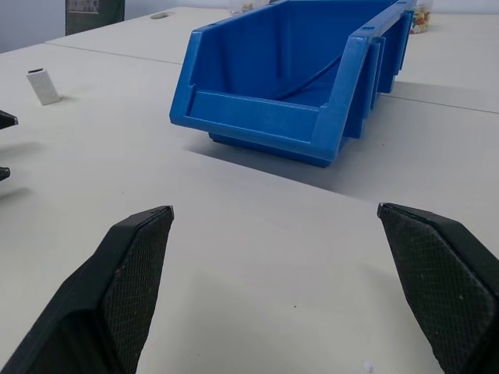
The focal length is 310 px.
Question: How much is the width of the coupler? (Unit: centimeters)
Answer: The true width of the coupler is 2.0 centimeters.

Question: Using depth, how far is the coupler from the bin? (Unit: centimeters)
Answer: Straight-line distance, the coupler to the bin: 27.6 centimeters.

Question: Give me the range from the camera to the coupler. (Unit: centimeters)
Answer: The coupler has a depth from the camera of 33.1 centimeters.

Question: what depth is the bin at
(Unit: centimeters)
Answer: The camera is separated from the bin by 30.7 centimeters.

